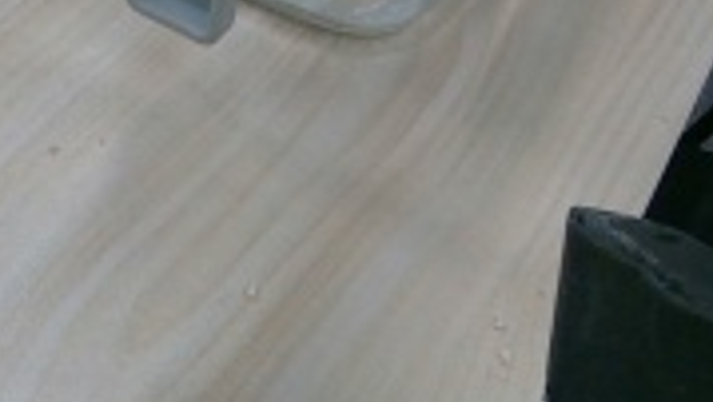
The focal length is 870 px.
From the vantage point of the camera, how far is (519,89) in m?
0.207

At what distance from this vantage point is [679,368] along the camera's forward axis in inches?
3.31

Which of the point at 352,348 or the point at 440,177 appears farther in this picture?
the point at 440,177

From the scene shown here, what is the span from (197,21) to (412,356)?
0.073m

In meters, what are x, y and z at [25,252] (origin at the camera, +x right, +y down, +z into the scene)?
(-0.061, 0.010, 0.153)

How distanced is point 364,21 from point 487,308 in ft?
0.229

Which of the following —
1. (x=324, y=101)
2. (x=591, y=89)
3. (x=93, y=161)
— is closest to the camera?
(x=93, y=161)

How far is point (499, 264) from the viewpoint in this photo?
17.7 cm

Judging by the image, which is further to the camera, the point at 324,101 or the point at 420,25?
the point at 420,25

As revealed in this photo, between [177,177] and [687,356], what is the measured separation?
11.1 cm

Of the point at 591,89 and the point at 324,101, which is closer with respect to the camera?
the point at 324,101

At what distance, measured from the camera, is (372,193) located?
0.591ft

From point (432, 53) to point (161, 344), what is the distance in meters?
0.098

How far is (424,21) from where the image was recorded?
0.213m

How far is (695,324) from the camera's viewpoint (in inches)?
3.22

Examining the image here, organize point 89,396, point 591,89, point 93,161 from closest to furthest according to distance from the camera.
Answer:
point 89,396 < point 93,161 < point 591,89

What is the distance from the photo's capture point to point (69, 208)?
6.33 inches

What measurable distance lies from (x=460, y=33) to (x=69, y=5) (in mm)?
92

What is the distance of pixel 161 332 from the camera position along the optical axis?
0.151 m

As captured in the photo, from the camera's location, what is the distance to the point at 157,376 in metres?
0.146

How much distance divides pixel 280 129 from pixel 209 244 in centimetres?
3.3

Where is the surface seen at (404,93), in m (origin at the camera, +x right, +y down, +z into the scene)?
(0.010, -0.024, 0.198)

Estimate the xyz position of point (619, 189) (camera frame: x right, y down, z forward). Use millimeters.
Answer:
(54, -3, 196)
